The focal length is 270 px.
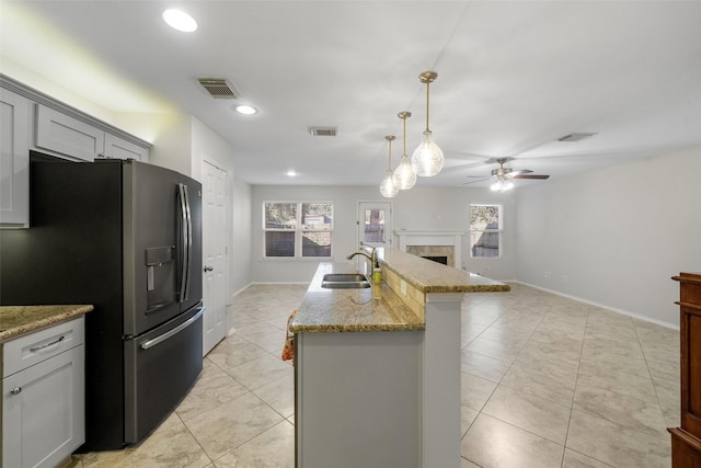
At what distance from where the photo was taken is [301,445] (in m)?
1.39

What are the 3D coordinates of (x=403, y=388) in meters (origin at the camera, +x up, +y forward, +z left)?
(-0.80, 1.42, -0.27)

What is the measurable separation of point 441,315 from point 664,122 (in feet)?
11.4

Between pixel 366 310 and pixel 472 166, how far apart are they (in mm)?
4060

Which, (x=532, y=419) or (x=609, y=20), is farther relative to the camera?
(x=532, y=419)

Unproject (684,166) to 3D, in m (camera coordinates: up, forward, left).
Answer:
(0.92, 3.74, -4.54)

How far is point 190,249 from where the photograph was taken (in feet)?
7.06

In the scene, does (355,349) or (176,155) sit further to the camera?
(176,155)

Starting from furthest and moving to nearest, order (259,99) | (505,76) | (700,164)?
(700,164)
(259,99)
(505,76)

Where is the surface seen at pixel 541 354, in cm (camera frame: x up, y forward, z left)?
(-133, 304, -212)

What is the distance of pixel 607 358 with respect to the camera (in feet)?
9.61

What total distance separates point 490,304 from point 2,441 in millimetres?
5728

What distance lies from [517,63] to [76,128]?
309 centimetres

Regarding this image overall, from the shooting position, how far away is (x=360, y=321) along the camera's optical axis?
142 centimetres

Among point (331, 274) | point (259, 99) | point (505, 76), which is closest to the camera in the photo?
point (505, 76)

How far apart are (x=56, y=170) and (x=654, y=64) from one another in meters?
3.94

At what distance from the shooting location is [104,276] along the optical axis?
1698 millimetres

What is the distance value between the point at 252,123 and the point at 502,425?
3.43 m

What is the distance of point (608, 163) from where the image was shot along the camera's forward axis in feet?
15.0

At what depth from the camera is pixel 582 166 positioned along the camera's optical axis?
4.73 meters

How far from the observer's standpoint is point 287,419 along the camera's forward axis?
2.02m

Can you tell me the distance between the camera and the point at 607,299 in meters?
4.80

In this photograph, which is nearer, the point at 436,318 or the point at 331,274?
the point at 436,318
